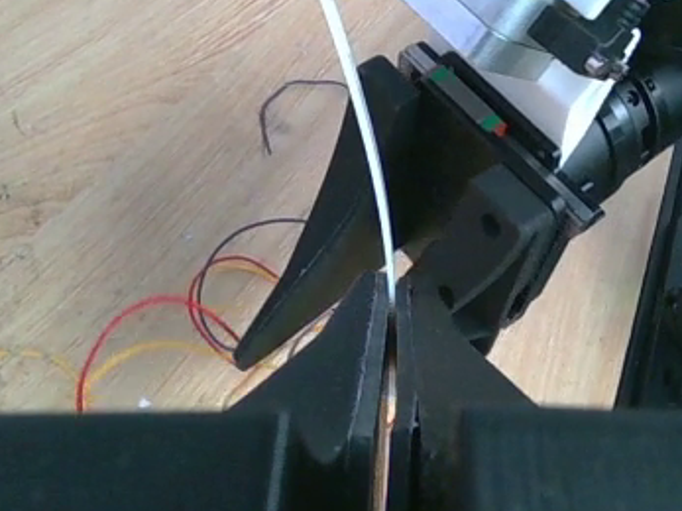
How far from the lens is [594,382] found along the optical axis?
0.485m

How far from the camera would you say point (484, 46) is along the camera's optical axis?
0.173 metres

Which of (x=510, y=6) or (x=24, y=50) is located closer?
(x=510, y=6)

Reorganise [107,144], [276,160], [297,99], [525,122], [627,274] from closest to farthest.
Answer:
[525,122] → [107,144] → [276,160] → [297,99] → [627,274]

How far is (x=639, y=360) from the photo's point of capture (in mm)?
507

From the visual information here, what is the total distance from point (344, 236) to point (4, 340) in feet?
0.591

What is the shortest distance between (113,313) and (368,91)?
20.2 centimetres

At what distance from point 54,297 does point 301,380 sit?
305mm

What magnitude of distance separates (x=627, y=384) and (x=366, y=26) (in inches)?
12.20

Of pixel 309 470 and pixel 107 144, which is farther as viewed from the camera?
pixel 107 144

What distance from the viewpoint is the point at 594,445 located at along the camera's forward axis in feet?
0.107

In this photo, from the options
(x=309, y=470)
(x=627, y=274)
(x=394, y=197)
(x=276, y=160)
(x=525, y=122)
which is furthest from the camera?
(x=627, y=274)

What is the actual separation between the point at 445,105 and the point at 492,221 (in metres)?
0.037

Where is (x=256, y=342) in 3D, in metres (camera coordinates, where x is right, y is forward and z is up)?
(-0.030, 0.285, -0.031)

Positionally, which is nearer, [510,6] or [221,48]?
[510,6]

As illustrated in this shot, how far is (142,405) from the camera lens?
0.362 m

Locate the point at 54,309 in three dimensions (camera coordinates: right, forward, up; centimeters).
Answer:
(-13.2, 36.6, -2.4)

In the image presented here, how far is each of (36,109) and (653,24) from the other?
315mm

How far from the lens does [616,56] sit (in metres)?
0.187

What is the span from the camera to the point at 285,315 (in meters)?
0.279

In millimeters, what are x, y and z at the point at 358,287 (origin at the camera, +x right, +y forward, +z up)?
(3, 133, -5)

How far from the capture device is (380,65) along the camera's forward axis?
0.758 ft

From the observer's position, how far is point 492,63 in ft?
0.584
